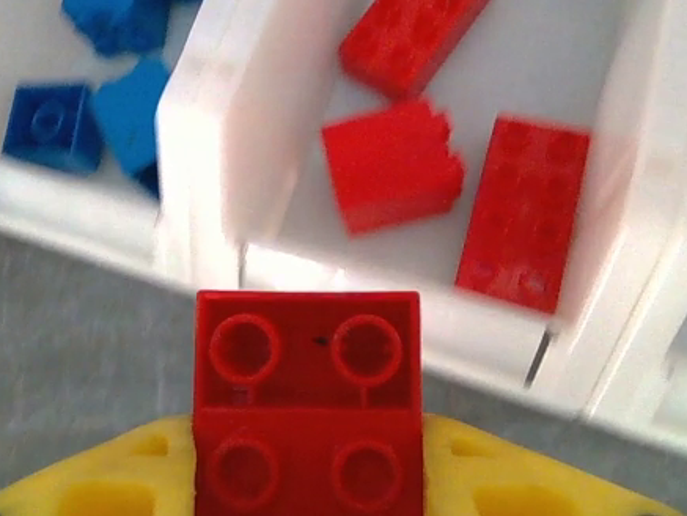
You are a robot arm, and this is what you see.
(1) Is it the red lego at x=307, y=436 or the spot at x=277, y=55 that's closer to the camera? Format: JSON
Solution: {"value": "red lego at x=307, y=436"}
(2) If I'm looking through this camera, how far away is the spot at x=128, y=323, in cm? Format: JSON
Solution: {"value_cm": 23.3}
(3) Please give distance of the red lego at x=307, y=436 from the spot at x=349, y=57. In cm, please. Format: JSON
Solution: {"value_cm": 17.4}
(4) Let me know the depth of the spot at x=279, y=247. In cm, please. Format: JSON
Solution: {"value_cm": 18.4}
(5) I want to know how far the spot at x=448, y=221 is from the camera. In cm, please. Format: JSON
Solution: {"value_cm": 22.4}
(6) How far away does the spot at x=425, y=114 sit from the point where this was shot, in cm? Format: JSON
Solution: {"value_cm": 20.1}
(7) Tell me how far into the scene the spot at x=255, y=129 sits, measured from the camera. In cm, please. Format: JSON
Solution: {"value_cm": 18.0}
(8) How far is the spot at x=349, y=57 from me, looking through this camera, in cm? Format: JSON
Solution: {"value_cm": 22.6}
